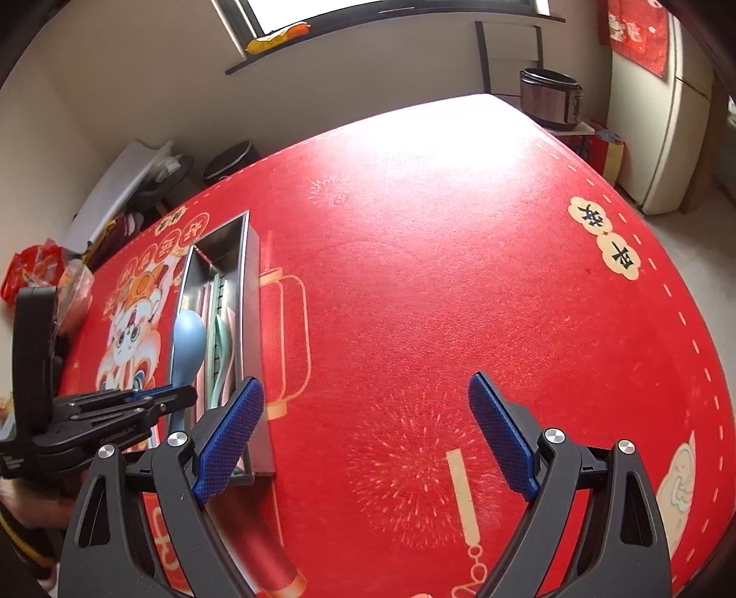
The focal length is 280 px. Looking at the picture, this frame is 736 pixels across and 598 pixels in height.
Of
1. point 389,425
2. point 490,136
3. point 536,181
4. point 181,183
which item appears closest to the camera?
point 389,425

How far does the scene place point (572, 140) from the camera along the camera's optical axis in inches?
30.33

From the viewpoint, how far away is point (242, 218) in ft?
0.993

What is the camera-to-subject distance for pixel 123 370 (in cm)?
29.8

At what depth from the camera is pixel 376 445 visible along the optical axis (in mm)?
178

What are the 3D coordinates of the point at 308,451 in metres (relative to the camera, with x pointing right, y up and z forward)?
(-0.040, -0.107, 0.187)

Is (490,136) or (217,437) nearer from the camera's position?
(217,437)

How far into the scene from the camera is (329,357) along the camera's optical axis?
0.732 feet

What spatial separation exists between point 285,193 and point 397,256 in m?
0.216

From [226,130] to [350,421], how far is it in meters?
1.261

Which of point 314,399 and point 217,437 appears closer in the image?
point 217,437

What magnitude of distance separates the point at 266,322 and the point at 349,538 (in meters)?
0.201

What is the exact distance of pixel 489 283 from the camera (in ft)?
0.704

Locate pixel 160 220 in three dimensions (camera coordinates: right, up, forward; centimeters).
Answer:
(-46.2, 19.5, 50.9)

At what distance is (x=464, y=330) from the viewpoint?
7.95 inches

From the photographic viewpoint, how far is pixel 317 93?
902mm

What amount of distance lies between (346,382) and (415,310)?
0.254 ft
